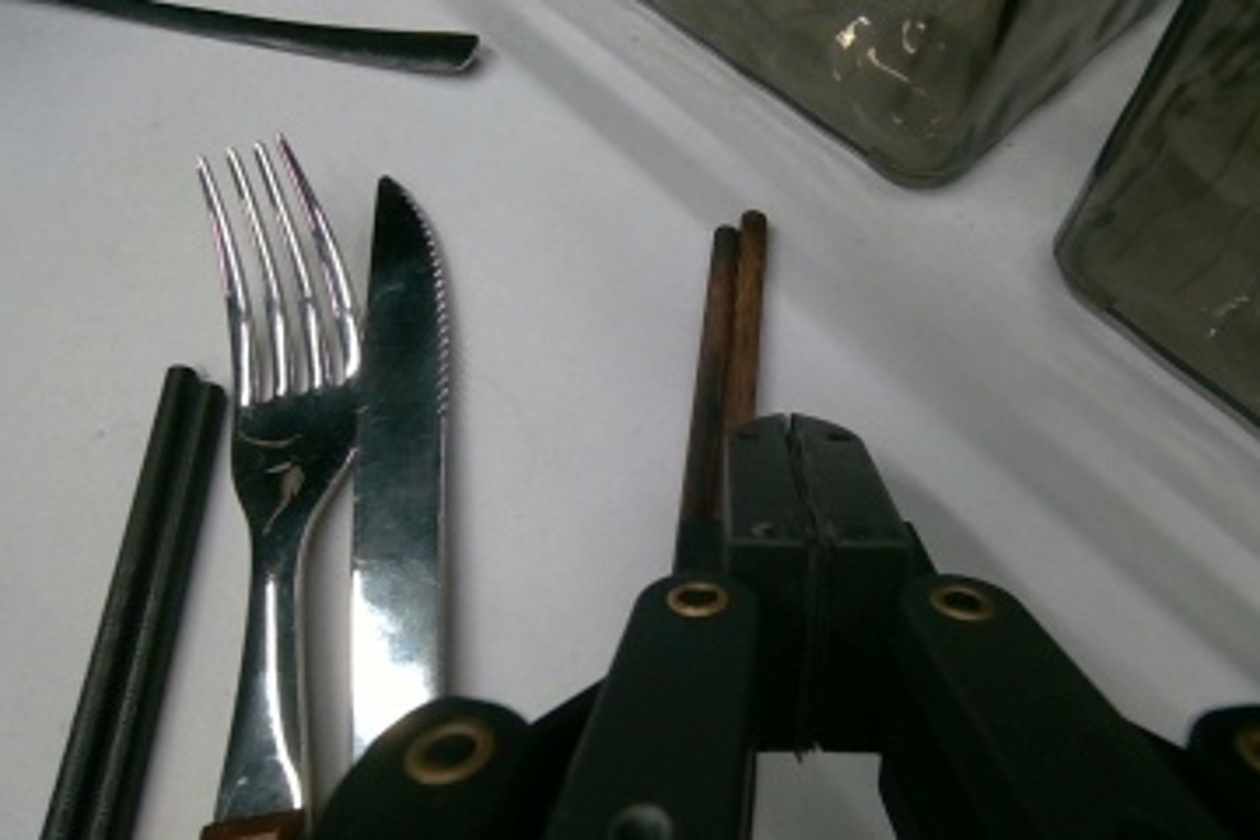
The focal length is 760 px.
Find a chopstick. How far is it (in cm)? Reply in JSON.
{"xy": [106, 761], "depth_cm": 10.6}
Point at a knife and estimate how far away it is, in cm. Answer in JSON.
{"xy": [397, 568], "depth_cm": 11.2}
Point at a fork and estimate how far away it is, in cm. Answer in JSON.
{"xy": [295, 379], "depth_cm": 12.9}
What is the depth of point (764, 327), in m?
0.127
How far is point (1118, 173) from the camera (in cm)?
10.1
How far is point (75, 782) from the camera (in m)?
0.105
